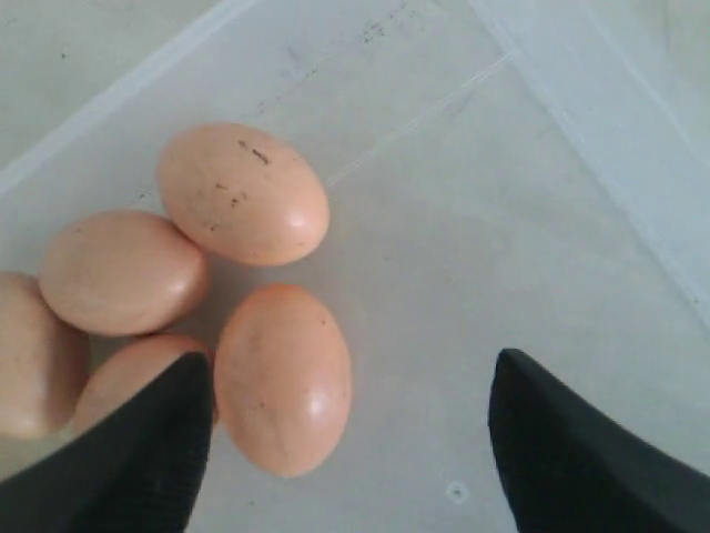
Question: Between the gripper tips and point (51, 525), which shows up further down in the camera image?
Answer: point (51, 525)

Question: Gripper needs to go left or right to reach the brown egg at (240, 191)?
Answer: left

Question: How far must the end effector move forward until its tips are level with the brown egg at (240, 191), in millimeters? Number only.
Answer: 50

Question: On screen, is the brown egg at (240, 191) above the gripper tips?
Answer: yes

